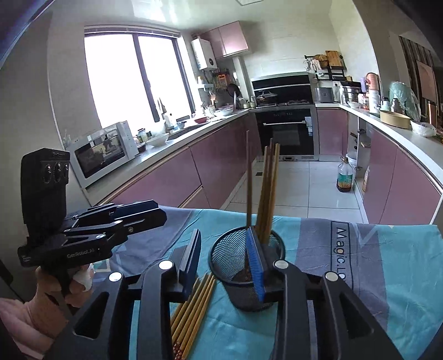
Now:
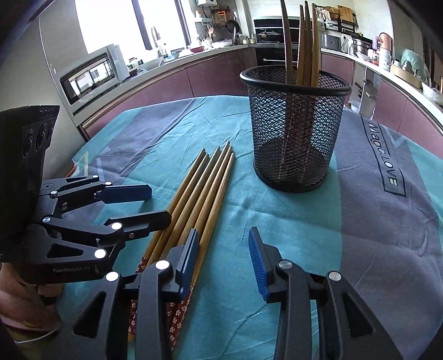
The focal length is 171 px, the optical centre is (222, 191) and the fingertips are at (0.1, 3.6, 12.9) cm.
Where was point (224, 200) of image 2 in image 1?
[206, 314]
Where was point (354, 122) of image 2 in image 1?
[320, 235]
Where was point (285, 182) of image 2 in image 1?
[245, 307]
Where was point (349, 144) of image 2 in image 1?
[308, 262]
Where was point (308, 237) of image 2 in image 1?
[252, 341]
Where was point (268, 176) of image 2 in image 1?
[234, 302]
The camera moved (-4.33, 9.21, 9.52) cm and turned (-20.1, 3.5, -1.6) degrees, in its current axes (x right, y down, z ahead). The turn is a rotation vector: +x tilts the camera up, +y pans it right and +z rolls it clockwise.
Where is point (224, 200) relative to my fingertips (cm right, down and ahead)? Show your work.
Match in image 1: (206, 314)
Lens distortion: too large to triangulate
Estimated depth: about 15.4 cm
Right of the camera = (x - centre x) * depth / focal length = (224 - 222) * 15.4 / 171 = 0.2 cm
Down from the camera = (y - centre y) * depth / focal length = (200 - 191) * 15.4 / 171 = 0.8 cm
From the fingertips = (right, down, depth) - fingertips = (0.2, 0.8, 15.4) - (0.1, 3.6, 12.9) = (0.1, -2.8, 2.5) cm
Between the fingers? no
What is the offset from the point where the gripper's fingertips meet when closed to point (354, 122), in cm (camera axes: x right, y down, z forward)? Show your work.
Match in image 1: (320, 235)
Lens distortion: too large to triangulate
Estimated depth: about 19.3 cm
Right of the camera: about 21.0 cm
Down from the camera: about -11.0 cm
From the fingertips = (right, down, depth) - fingertips = (21.0, -11.0, 19.3) - (0.1, 3.6, 12.9) = (20.9, -14.6, 6.4) cm
Between the fingers? no
